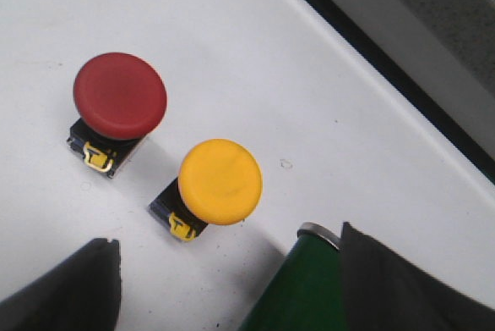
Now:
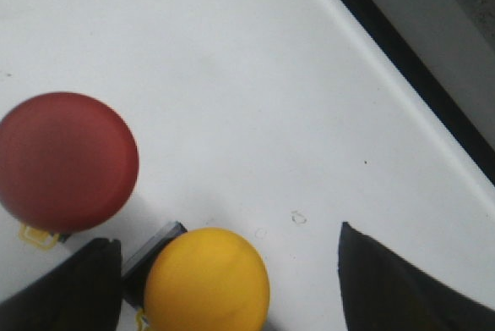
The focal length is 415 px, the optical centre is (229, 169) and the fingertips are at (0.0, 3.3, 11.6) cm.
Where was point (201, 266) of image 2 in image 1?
[213, 160]
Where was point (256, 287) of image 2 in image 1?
[251, 176]
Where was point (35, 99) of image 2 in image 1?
[99, 55]
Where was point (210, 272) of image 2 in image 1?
[219, 164]
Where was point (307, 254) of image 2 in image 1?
[295, 191]
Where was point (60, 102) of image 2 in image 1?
[117, 57]
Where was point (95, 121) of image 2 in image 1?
[140, 71]
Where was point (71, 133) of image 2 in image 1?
[125, 77]
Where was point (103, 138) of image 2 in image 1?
[145, 82]
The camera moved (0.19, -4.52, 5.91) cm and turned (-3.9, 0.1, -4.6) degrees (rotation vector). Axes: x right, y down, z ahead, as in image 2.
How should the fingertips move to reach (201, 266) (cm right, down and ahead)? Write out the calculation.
Same point in image 1: (213, 160)
Lens distortion: small
Corrected for the turn = (213, 160) rotated by (3.9, -0.1, 4.6) degrees = (214, 130)
Parallax in y = 130 - 266 = -136 px
Pixels from centre = 130 - 169 = -39 px
Depth = (focal length * move down - pixels from centre * move ahead) / parallax = (415 * (-4.52) - (-39) * 5.91) / (-136) = (-1875.8 - (-230.49)) / (-136) = -1645.31 / (-136) = 12.1 cm
Right of the camera = (x - centre x) * depth / focal length = (201 - 229) * 12.1 / 415 = -0.8 cm
Down from the camera = (y - centre y) * depth / focal length = (266 - 169) * 12.1 / 415 = 2.8 cm
Offset = (right, down, depth) - fingertips = (-0.8, 2.8, 12.1) - (0.0, 3.3, 11.6) = (-0.8, -0.5, 0.5) cm
Is that point where the fingertips would close? maybe
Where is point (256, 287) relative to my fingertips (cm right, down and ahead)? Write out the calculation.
Same point in image 1: (251, 176)
Lens distortion: small
Corrected for the turn = (251, 176) rotated by (3.9, -0.1, 4.6) degrees = (251, 149)
Parallax in y = 149 - 287 = -138 px
Pixels from centre = 149 - 169 = -20 px
Depth = (focal length * move down - pixels from centre * move ahead) / parallax = (415 * (-4.52) - (-20) * 5.91) / (-138) = (-1875.8 - (-118.2)) / (-138) = -1757.6 / (-138) = 12.7 cm
Right of the camera = (x - centre x) * depth / focal length = (256 - 229) * 12.7 / 415 = 0.8 cm
Down from the camera = (y - centre y) * depth / focal length = (287 - 169) * 12.7 / 415 = 3.6 cm
Offset = (right, down, depth) - fingertips = (0.8, 3.6, 12.7) - (0.0, 3.3, 11.6) = (0.8, 0.3, 1.1) cm
Is that point where the fingertips would close? maybe
